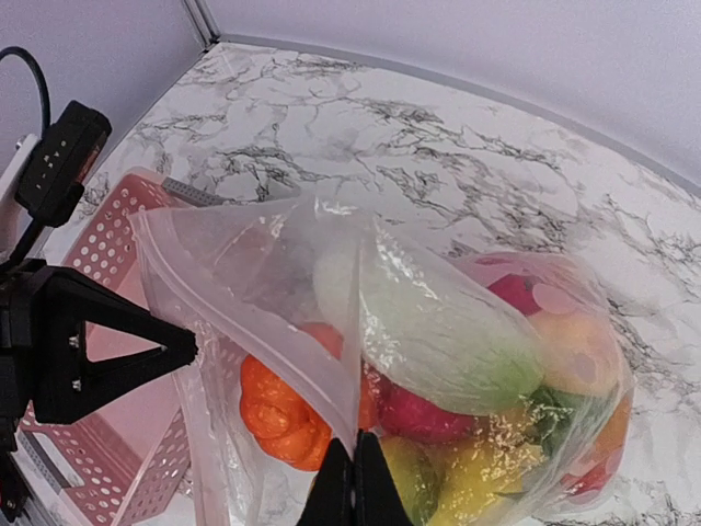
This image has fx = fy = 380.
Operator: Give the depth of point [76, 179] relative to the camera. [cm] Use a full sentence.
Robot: In this image, the depth of point [76, 179] is roughly 13.2 centimetres.
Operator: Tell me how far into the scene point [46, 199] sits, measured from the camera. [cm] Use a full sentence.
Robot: From the viewpoint of this photo, point [46, 199] is 12.0 centimetres away.
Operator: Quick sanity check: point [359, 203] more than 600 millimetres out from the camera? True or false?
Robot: false
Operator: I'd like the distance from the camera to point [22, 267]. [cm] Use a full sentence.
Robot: Measured from the camera, point [22, 267] is 13.8 centimetres away.
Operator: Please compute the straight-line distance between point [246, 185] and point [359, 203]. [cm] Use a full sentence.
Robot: Measured point to point, point [246, 185] and point [359, 203] are 13.3 centimetres apart.
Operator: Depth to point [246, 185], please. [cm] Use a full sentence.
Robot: Seen from the camera, point [246, 185] lies at a depth of 41.2 centimetres.
